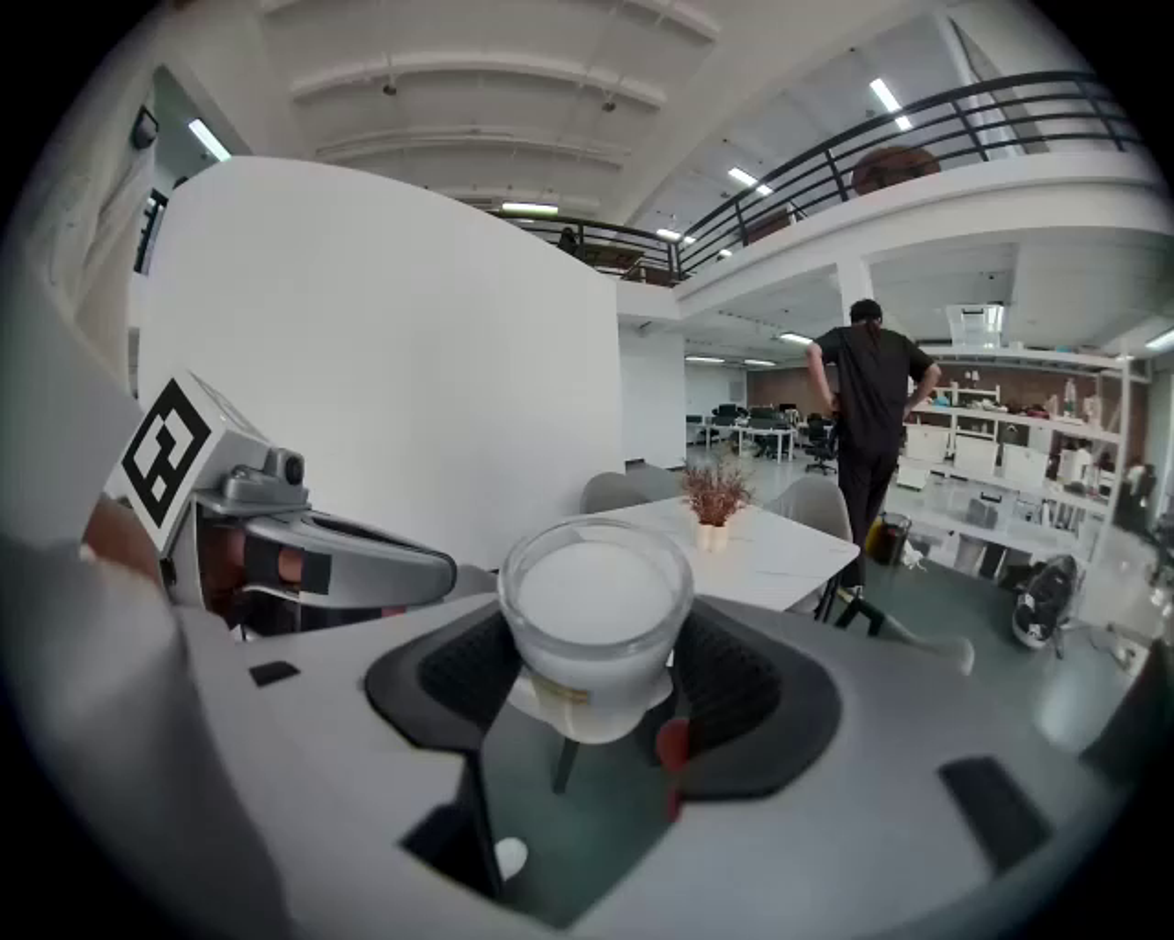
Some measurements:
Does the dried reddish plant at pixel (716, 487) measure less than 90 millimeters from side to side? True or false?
False
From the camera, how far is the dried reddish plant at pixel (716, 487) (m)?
I'd say 0.678 meters.
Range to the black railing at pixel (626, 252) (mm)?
I'd estimate 3493 millimeters.
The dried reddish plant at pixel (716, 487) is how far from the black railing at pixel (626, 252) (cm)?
~426.8 centimeters
